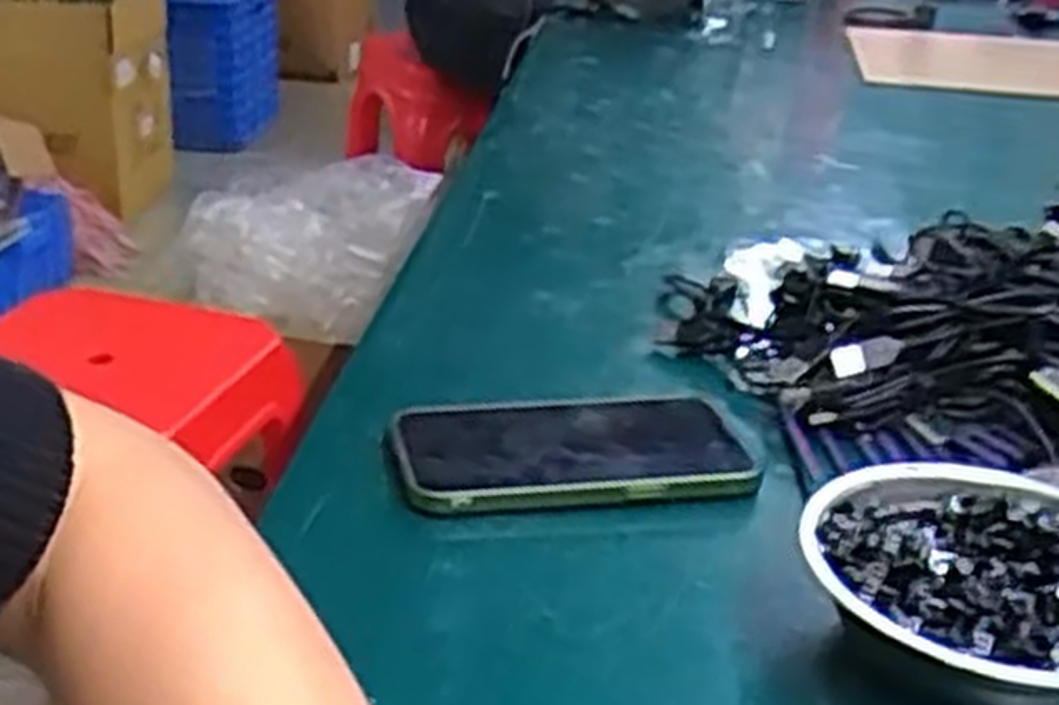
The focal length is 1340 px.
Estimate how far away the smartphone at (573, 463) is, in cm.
57.3
